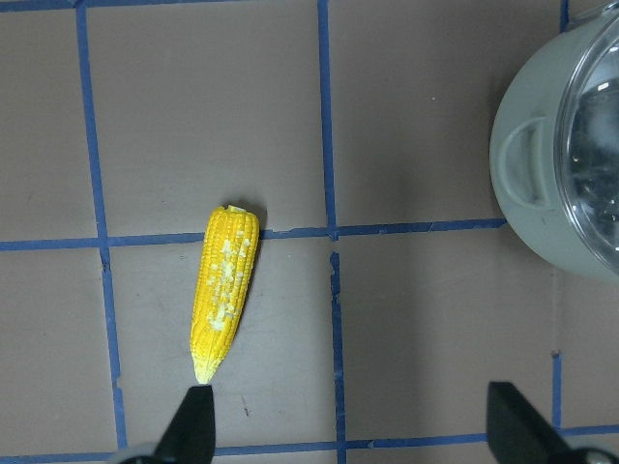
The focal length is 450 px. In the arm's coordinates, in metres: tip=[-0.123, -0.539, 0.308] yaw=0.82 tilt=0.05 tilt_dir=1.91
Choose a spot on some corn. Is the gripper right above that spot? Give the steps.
Corn: pixel (230, 236)
Going straight down, the gripper lands at: (319, 269)
Error right in the image ≈ -0.083 m
Error up in the image ≈ 0.041 m
Image right, in the arm's axes = (cos(yaw), sin(yaw)) = (cos(0.82), sin(0.82)) = (0.682, 0.731)
Image up, in the arm's axes = (-sin(yaw), cos(yaw)) = (-0.731, 0.682)
Move = error right × image right + error up × image up = -0.083 × (0.682, 0.731) + 0.041 × (-0.731, 0.682) = (-0.087, -0.033) m
New position = tip + move = (-0.123, -0.539) + (-0.087, -0.033) = (-0.210, -0.572) m
Distance to move = √((-0.087)² + (-0.033)²) = 0.093 m
Lined up (within 0.02 m)? 0.093 ≥ 0.02, so no
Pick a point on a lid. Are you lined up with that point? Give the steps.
Lid: pixel (587, 128)
Going straight down, the gripper lands at: (319, 269)
Error right in the image ≈ 0.255 m
Error up in the image ≈ 0.134 m
Image right, in the arm's axes = (cos(yaw), sin(yaw)) = (cos(0.82), sin(0.82)) = (0.682, 0.731)
Image up, in the arm's axes = (-sin(yaw), cos(yaw)) = (-0.731, 0.682)
Move = error right × image right + error up × image up = 0.255 × (0.682, 0.731) + 0.134 × (-0.731, 0.682) = (0.076, 0.278) m
New position = tip + move = (-0.123, -0.539) + (0.076, 0.278) = (-0.047, -0.261) m
Distance to move = √(0.076² + 0.278²) = 0.288 m
Lined up (within 0.02 m)? 0.288 ≥ 0.02, so no
